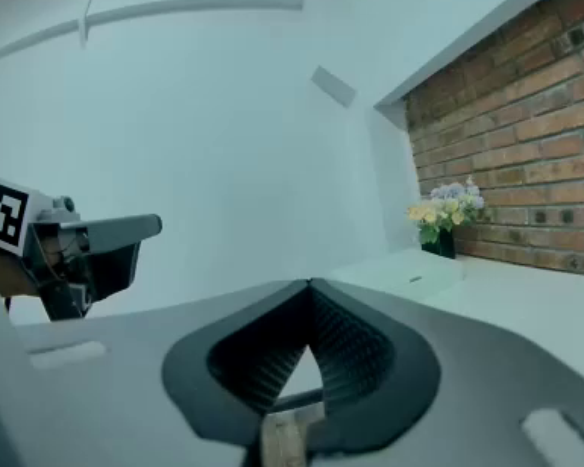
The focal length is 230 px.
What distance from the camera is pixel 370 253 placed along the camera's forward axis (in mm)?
1057

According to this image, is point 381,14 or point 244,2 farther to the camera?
point 244,2

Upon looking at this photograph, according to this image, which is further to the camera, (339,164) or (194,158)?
(339,164)

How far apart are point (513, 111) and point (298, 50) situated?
98.0 centimetres

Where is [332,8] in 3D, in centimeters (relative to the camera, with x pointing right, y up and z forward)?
(18.5, 107.3, 75.4)

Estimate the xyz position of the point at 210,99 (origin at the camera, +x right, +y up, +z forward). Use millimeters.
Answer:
(-381, 575, 877)

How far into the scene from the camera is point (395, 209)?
35.82 inches

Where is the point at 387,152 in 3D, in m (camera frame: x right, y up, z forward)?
(0.407, 0.331, 0.878)

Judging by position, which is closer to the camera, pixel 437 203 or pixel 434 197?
pixel 437 203

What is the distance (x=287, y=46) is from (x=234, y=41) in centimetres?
27.1

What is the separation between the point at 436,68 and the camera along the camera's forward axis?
0.530m

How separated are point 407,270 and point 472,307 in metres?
0.191

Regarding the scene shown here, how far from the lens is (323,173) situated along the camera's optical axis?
3.256 feet

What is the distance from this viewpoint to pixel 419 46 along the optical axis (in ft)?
1.559

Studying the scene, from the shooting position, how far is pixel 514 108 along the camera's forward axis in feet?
1.279

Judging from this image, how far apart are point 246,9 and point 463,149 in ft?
4.089

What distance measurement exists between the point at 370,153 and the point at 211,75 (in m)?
0.814

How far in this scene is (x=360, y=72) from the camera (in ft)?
2.647

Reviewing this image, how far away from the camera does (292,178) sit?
0.974m

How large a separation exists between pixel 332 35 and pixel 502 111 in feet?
2.614

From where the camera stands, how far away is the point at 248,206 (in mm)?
962
